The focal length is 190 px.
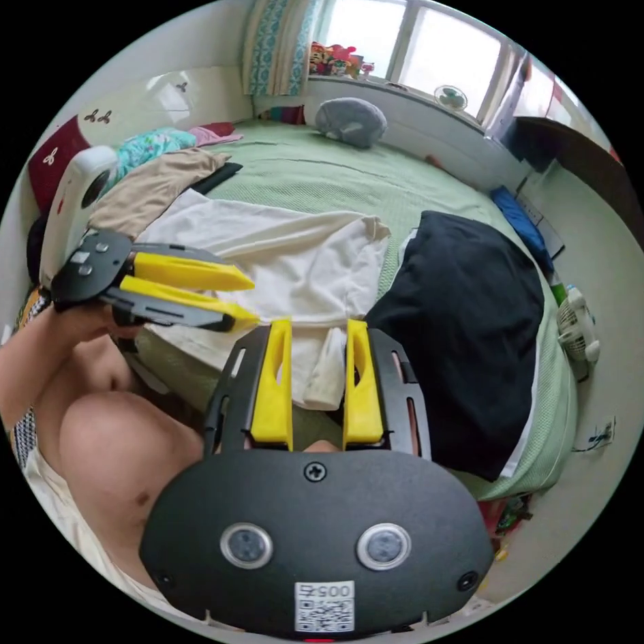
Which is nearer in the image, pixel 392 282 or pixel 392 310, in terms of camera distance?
pixel 392 310

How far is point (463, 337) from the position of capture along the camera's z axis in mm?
191

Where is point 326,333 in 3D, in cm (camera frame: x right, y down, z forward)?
(0.5, 1.5, 24.7)

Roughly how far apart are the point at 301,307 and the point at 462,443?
0.901 ft

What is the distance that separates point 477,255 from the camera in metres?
0.251

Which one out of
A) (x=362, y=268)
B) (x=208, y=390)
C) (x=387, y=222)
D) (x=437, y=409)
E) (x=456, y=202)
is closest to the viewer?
(x=437, y=409)

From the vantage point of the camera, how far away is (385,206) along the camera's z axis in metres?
0.458

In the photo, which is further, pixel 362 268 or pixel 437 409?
pixel 362 268

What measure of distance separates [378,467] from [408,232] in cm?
47.7

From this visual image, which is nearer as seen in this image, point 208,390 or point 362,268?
point 208,390

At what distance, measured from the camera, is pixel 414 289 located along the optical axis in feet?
0.732

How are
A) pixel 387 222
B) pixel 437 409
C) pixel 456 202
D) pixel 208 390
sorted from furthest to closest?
pixel 456 202
pixel 387 222
pixel 208 390
pixel 437 409

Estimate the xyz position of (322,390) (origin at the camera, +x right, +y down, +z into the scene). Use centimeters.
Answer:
(0.0, 6.6, 17.8)

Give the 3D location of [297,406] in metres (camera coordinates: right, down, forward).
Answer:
(-0.031, 0.104, 0.222)

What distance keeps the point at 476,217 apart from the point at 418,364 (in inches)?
33.71

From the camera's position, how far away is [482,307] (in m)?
0.210

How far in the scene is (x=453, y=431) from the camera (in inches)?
6.50

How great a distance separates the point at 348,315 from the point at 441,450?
0.206 meters

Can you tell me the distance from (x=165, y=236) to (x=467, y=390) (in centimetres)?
58.9

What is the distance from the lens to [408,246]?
1.048 feet

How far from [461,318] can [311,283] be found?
0.209m

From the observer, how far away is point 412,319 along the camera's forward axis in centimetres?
20.3

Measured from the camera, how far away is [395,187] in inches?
21.03
